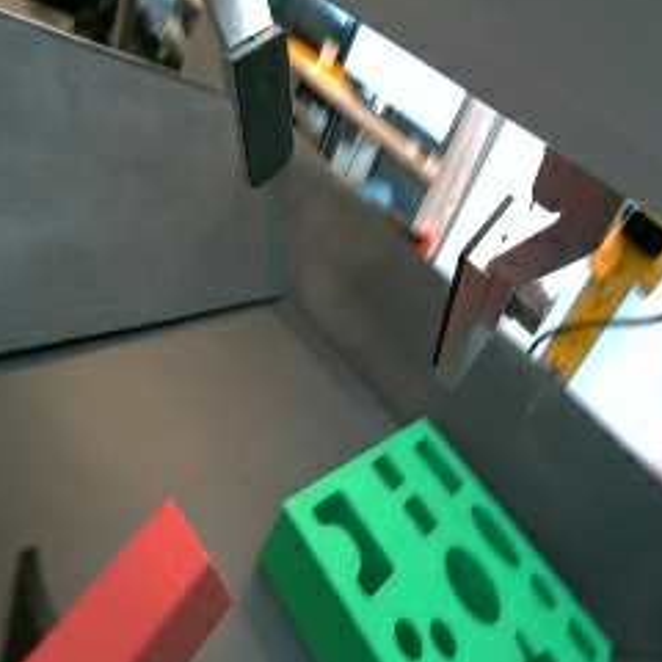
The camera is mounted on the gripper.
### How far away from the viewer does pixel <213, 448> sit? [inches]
~14.8in.

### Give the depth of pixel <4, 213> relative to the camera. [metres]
~0.332m.

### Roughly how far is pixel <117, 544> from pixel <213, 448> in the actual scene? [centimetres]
~10.6cm.

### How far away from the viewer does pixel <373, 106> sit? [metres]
~2.181m.

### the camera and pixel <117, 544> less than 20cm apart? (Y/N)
N.

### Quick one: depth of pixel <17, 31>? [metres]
~0.357m.

